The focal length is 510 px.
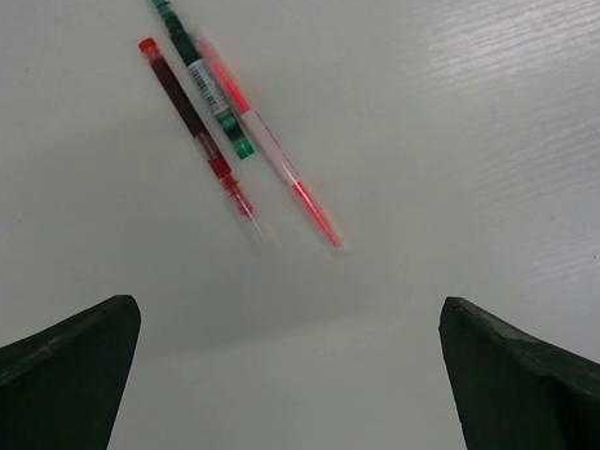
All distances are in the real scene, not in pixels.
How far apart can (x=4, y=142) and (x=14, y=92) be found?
3.2 centimetres

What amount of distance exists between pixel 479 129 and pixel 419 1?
0.073 meters

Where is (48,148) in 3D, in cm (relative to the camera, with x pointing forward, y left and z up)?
(30.9, 15.2, 4.6)

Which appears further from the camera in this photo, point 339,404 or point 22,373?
point 339,404

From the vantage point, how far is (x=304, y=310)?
31.6cm

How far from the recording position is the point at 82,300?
333 millimetres

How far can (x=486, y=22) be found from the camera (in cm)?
26.1

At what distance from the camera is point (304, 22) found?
0.272 m

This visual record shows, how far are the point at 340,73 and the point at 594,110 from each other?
0.135 m

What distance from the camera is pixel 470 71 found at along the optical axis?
26.8 centimetres

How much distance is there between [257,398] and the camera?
0.337 m

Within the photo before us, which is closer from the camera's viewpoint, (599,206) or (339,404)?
(599,206)

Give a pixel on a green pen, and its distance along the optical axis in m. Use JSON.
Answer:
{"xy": [197, 62], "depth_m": 0.280}

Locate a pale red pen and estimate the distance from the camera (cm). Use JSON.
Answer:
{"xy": [278, 159], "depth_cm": 29.0}

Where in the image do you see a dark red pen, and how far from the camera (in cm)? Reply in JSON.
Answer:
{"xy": [197, 129], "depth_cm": 29.0}

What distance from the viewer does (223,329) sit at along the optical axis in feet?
1.070

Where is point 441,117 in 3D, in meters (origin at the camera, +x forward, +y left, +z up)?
(0.276, -0.077, 0.058)

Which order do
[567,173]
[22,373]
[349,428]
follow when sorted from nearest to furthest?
[22,373]
[567,173]
[349,428]

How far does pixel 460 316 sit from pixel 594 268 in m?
0.203

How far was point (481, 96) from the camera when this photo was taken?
0.270 meters
